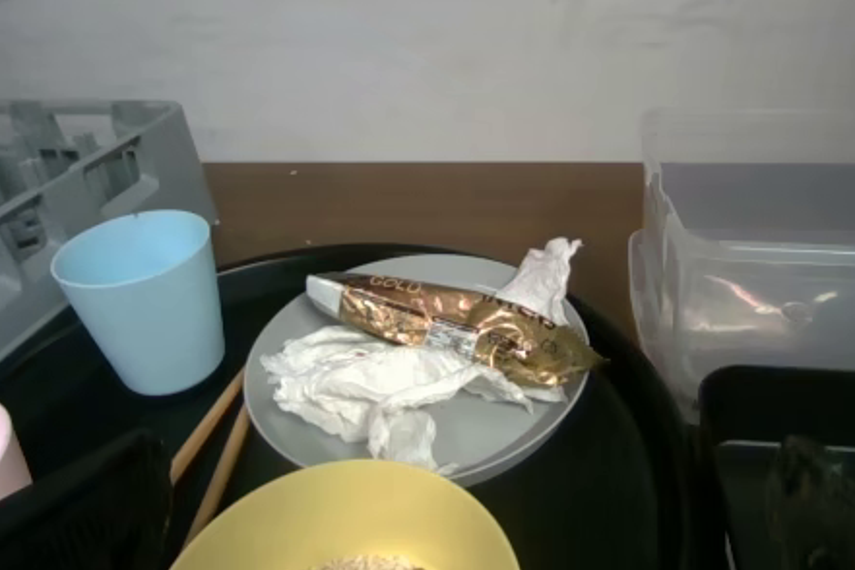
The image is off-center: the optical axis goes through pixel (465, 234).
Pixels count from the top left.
Operator: Tell me the coordinates of the cup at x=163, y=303 in the camera's frame of reference, where the axes are x right, y down, z forward, in centimeters.
Robot: -15.2, 3.5, 31.7
